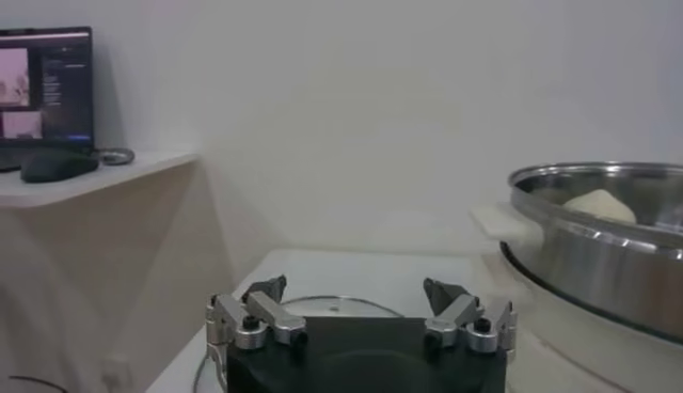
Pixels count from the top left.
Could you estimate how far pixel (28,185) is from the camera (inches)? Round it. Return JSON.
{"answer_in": 19}
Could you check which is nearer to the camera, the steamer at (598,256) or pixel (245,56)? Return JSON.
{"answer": "steamer at (598,256)"}
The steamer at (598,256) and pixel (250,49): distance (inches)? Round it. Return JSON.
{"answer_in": 26}
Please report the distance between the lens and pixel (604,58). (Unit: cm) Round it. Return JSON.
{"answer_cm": 57}
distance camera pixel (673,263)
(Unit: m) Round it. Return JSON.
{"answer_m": 0.22}
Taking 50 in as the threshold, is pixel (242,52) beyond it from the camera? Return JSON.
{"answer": false}
